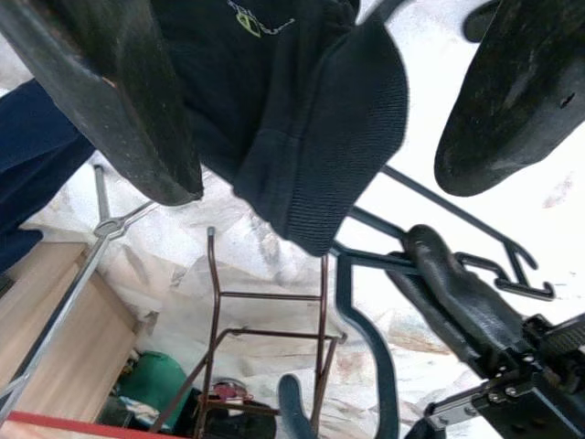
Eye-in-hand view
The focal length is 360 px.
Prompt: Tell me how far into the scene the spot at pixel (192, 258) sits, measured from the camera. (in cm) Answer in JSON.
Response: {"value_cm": 130.3}

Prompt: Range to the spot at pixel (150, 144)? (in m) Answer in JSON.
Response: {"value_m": 0.067}

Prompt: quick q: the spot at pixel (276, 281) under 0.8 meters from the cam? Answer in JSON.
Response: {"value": false}

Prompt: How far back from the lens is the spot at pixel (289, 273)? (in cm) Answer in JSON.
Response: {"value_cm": 129.0}

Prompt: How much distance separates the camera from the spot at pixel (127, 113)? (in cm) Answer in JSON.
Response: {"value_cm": 6.0}

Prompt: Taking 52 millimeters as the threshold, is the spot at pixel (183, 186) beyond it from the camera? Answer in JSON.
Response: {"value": true}

